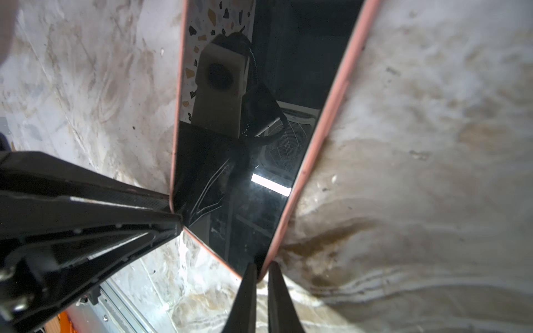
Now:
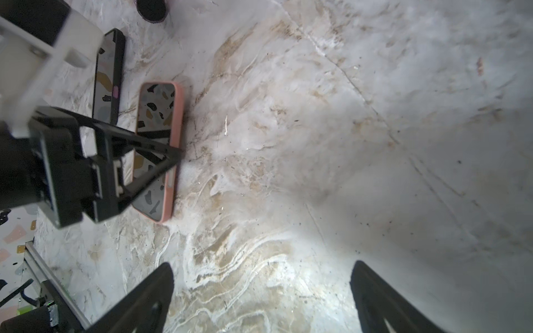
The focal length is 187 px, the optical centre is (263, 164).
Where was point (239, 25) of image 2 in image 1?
out of view
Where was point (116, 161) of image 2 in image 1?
moved
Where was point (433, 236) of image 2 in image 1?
out of view
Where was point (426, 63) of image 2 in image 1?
out of view
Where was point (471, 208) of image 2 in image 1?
out of view
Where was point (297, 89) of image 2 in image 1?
out of view
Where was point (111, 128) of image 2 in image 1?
moved
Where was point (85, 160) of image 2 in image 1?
moved
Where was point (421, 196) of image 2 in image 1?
out of view
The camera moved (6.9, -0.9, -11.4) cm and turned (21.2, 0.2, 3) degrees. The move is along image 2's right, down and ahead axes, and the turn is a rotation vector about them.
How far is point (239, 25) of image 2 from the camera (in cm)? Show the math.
In image 1: out of view, so can't triangulate
Estimated depth ≈ 18.7 cm
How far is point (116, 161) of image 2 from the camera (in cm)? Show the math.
In image 1: it moved, so can't triangulate
Estimated depth ≈ 14.0 cm
